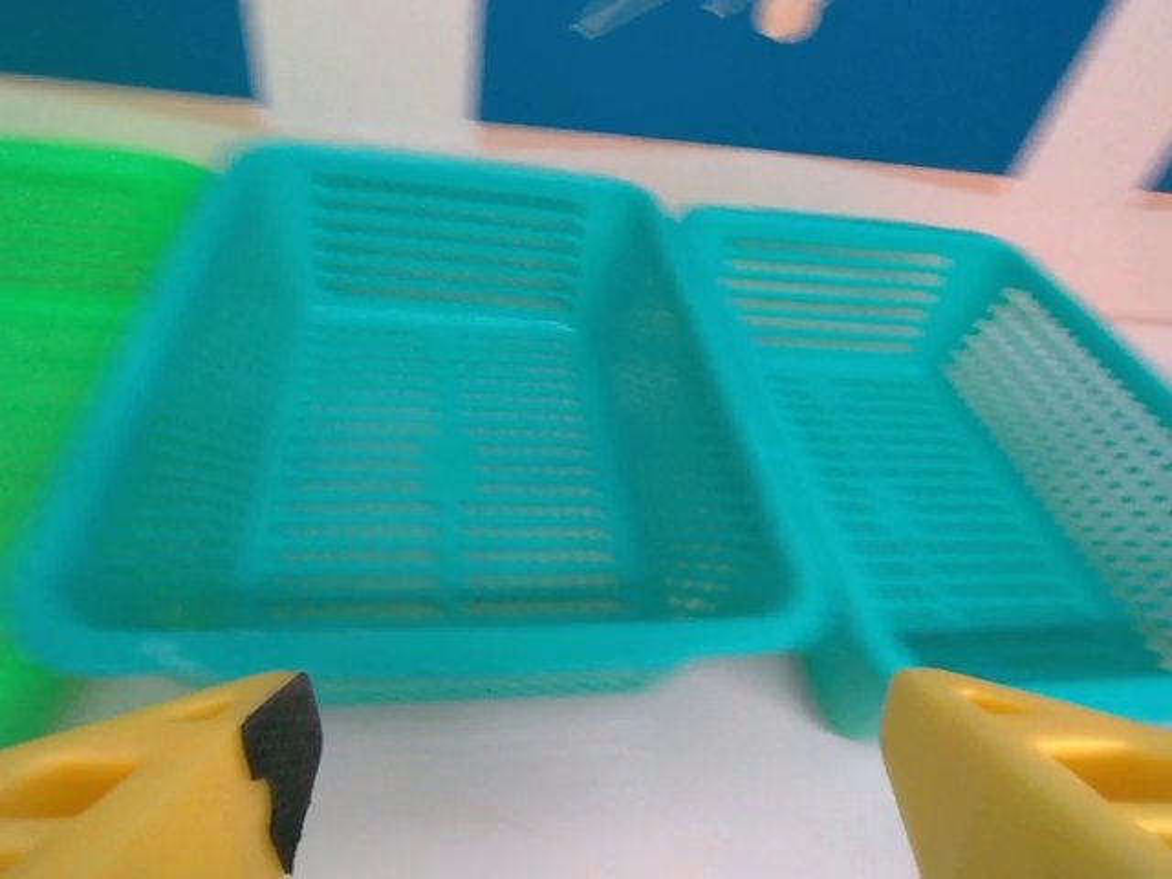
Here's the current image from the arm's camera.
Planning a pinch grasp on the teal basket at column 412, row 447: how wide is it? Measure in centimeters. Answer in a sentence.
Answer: The physical width of the teal basket at column 412, row 447 comes out to 25.2 centimeters.
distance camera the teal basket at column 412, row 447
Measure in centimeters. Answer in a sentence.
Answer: The distance from the camera to the teal basket at column 412, row 447 is 40.8 centimeters.
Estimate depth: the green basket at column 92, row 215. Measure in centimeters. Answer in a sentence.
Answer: The depth of the green basket at column 92, row 215 is 42.0 centimeters.
